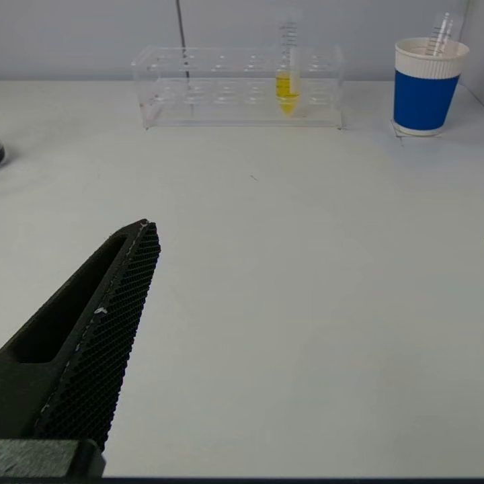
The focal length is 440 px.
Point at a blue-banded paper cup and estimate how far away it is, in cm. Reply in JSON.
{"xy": [428, 74], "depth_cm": 45.1}
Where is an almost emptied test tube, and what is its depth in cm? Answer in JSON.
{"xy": [288, 81], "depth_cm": 49.6}
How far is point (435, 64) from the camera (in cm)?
44.3
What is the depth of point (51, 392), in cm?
7.1
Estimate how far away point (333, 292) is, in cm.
30.6
